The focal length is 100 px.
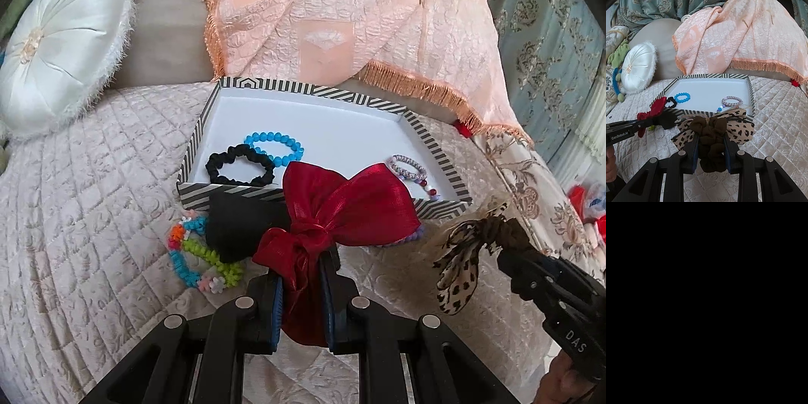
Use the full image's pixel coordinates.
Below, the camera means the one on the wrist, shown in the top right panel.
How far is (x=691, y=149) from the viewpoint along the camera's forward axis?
78 mm

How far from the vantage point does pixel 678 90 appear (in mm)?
410

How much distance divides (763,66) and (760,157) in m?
0.393

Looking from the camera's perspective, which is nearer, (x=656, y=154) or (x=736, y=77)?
(x=656, y=154)

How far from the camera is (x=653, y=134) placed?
0.235m

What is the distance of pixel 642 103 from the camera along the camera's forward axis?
1.300 feet

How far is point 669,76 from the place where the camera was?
24.56 inches

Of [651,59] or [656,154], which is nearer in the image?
[656,154]

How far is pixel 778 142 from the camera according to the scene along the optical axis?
0.512ft

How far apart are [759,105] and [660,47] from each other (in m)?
0.651

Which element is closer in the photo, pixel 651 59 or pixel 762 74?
pixel 762 74

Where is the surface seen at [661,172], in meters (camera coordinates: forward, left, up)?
(0.057, 0.038, -0.058)

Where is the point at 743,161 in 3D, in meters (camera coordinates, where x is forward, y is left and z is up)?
(0.060, -0.028, -0.046)

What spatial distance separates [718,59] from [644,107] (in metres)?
0.405

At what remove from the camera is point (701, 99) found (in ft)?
1.062

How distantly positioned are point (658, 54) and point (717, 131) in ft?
2.158

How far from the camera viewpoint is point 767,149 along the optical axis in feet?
0.503
